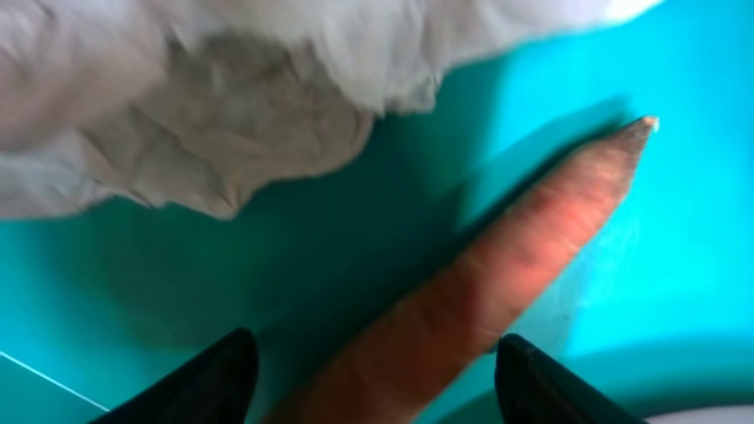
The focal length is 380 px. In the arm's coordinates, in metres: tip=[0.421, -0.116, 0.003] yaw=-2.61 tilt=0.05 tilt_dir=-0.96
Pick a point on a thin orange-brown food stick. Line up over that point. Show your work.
Thin orange-brown food stick: pixel (412, 352)
Going straight down, the gripper lands at: (374, 348)
Gap right in the image: about 0.009 m
Gap up in the image: about 0.003 m
Image right, in the arm's axes = (cos(yaw), sin(yaw)) = (cos(-2.61), sin(-2.61)) = (-0.862, -0.507)
Image up, in the arm's axes = (-sin(yaw), cos(yaw)) = (0.507, -0.862)
Move = gap right * image right + gap up * image up = 0.009 * (-0.862, -0.507) + 0.003 * (0.507, -0.862) = (-0.006, -0.007) m
Target = tip + move = (0.421, -0.116) + (-0.006, -0.007) = (0.415, -0.123) m
Length of the move = sqrt((-0.006)^2 + (-0.007)^2) = 0.009 m
Already lined up (within 0.02 m)? 0.009 < 0.02, so yes
